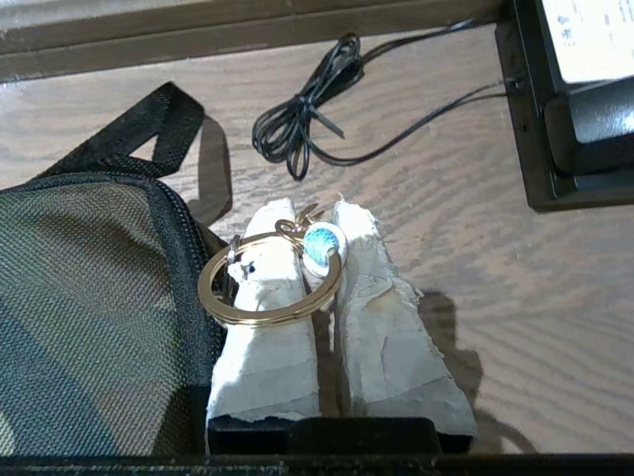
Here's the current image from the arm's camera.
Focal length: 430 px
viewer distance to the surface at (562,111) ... 10 inches
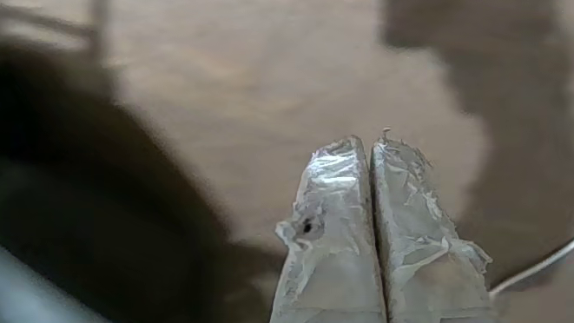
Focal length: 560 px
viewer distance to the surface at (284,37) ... 21 inches
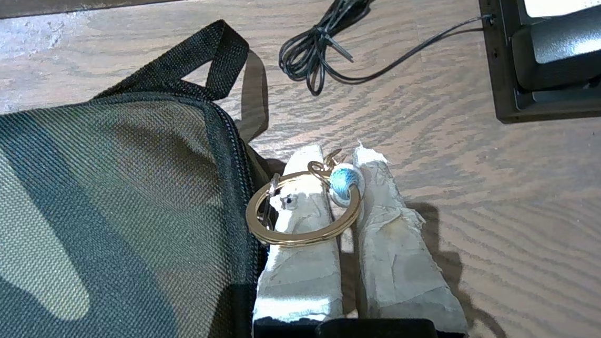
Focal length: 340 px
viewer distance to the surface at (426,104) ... 13 inches
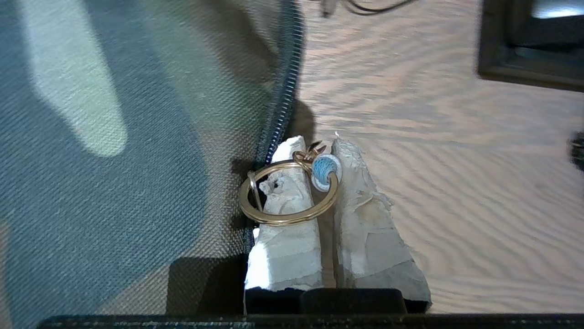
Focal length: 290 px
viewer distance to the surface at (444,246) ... 12 inches
